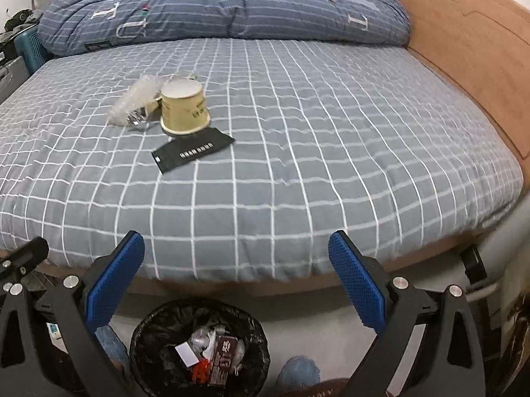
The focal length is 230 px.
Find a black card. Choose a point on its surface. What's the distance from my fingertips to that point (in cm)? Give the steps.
Where the fingertips would meet: at (240, 234), depth ≈ 12.9 cm
Black card: at (192, 150), depth ≈ 32.7 cm
Forward = object depth − fingertip depth = 32.7 − 12.9 = 19.8 cm
Right of the fingertips ≈ -6.8 cm
Down from the fingertips ≈ -6.7 cm
Total distance = √(forward² + right² + down²) = √(19.8² + (-6.8)² + (-6.7)²) = 22.0 cm
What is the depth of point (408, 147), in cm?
34.6
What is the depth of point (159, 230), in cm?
24.7
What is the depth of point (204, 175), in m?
0.295
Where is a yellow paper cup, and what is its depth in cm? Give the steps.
Pixel: (185, 111)
Opposite edges: (160, 107), (206, 104)
Apparent span = √((206 − 160)² + (107 − 104)²) = 46 px
Actual span ≈ 7.3 cm
Depth = focal length × actual span ÷ apparent span = 230 × 7.3 ÷ 46 = 36.5 cm
